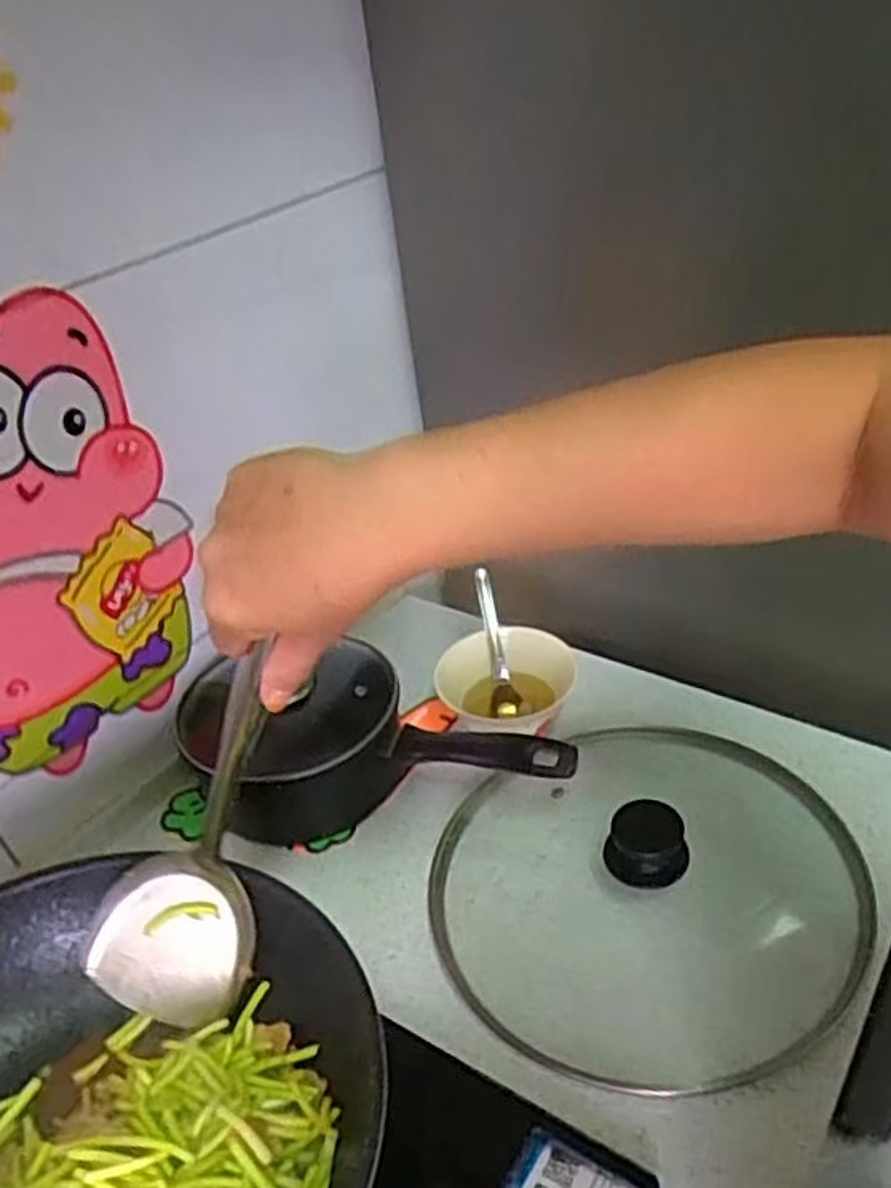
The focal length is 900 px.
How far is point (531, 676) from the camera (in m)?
0.783
